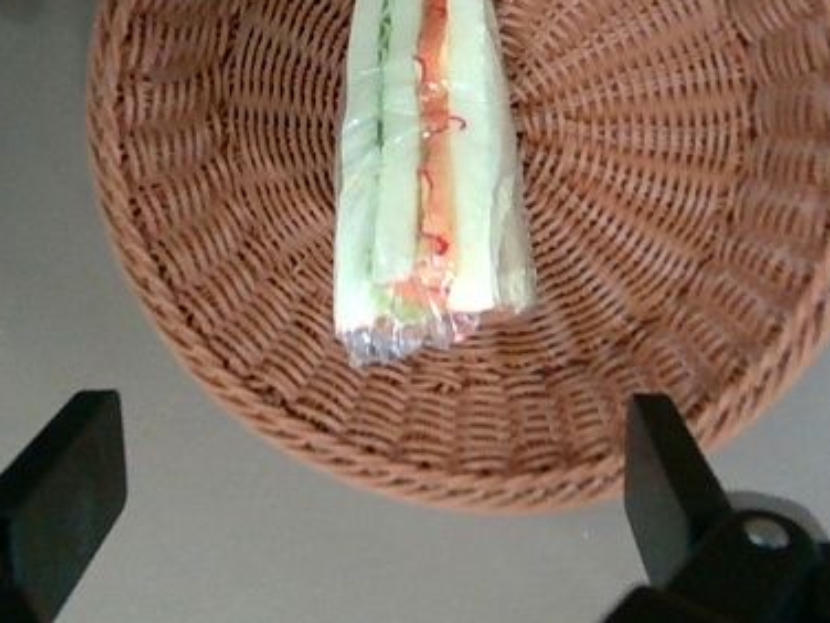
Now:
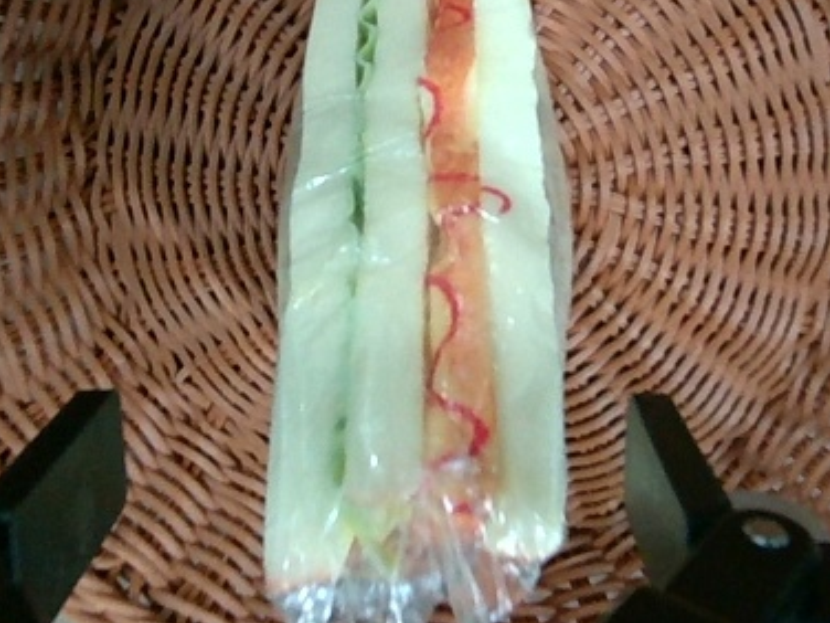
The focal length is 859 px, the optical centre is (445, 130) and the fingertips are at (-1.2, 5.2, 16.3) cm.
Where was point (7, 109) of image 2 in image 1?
[171, 99]
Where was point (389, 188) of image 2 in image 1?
[395, 122]
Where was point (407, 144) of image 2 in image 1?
[406, 95]
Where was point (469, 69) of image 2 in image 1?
[442, 46]
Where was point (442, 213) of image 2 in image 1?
[426, 133]
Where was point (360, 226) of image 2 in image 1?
[380, 145]
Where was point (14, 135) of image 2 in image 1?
[176, 116]
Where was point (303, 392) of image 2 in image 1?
[349, 233]
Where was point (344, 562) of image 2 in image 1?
[373, 316]
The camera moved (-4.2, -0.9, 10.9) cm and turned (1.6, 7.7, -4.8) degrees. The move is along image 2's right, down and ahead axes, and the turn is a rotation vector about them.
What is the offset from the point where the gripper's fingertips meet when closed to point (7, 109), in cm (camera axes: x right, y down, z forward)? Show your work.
Match in image 1: (171, 99)
Lens distortion: small
Corrected for the turn = (171, 99) rotated by (-1.6, -7.7, 4.8) degrees = (41, 93)
Shift in x = 41 − 7 = 34 px
Pixels from centre = 41 − 445 = -404 px
Depth = (focal length × move right − pixels from centre × move ahead) / shift = (859 × (-4.2) − (-404) × 10.9) / 34 = (-3607.8 − (-4403.6)) / 34 = 795.8 / 34 = 23.4 cm
Right of the camera = (x − centre x) × depth / focal length = (7 − 445) × 23.4 / 859 = -11.9 cm
Down from the camera = (y − centre y) × depth / focal length = (109 − 130) × 23.4 / 859 = -0.6 cm
Offset = (right, down, depth) − fingertips = (-11.9, -0.6, 23.4) − (-1.2, 5.2, 16.3) = (-10.7, -5.8, 7.1) cm
Would the fingertips close on that exact spot? no
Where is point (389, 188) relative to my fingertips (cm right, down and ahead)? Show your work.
Match in image 1: (395, 122)
Lens distortion: small
Corrected for the turn = (395, 122) rotated by (-1.6, -7.7, 4.8) degrees = (278, 137)
Shift in x = 278 − 389 = -111 px
Pixels from centre = 278 − 445 = -167 px
Depth = (focal length × move right − pixels from centre × move ahead) / shift = (859 × (-4.2) − (-167) × 10.9) / (-111) = (-3607.8 − (-1820.3)) / (-111) = -1787.5 / (-111) = 16.1 cm
Right of the camera = (x − centre x) × depth / focal length = (389 − 445) × 16.1 / 859 = -1.0 cm
Down from the camera = (y − centre y) × depth / focal length = (188 − 130) × 16.1 / 859 = 1.1 cm
Offset = (right, down, depth) − fingertips = (-1.0, 1.1, 16.1) − (-1.2, 5.2, 16.3) = (0.2, -4.1, -0.2) cm
Would the fingertips close on that exact spot? no
